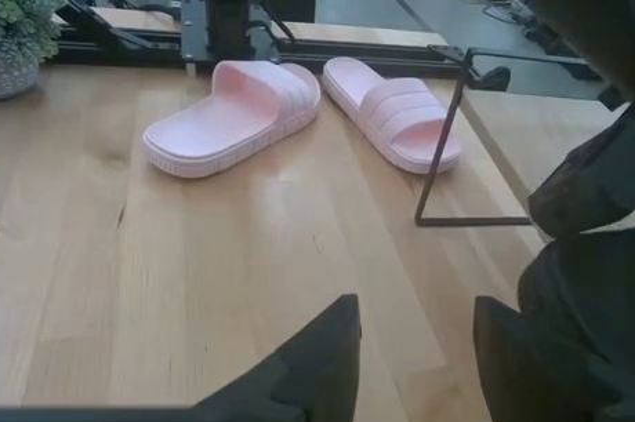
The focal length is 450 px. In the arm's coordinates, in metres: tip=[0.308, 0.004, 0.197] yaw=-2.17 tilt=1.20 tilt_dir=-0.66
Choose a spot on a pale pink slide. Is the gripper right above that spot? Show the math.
Pale pink slide: pixel (395, 109)
Going straight down, the gripper lands: below the picture
Gap right in the picture ≈ 0.029 m
Gap up in the picture ≈ 0.420 m
Picture right, in the arm's axes = (cos(yaw), sin(yaw)) = (cos(-2.17), sin(-2.17)) = (-0.564, -0.826)
Picture up, in the arm's axes = (-sin(yaw), cos(yaw)) = (0.826, -0.564)
Move = gap right * picture right + gap up * picture up = 0.029 * (-0.564, -0.826) + 0.420 * (0.826, -0.564) = (0.331, -0.261) m
New position = tip + move = (0.308, 0.004) + (0.331, -0.261) = (0.639, -0.257) m
Distance to move = sqrt(0.331^2 + (-0.261)^2) = 0.422 m
Lined up (within 0.02 m)? 0.422 >= 0.02, so no
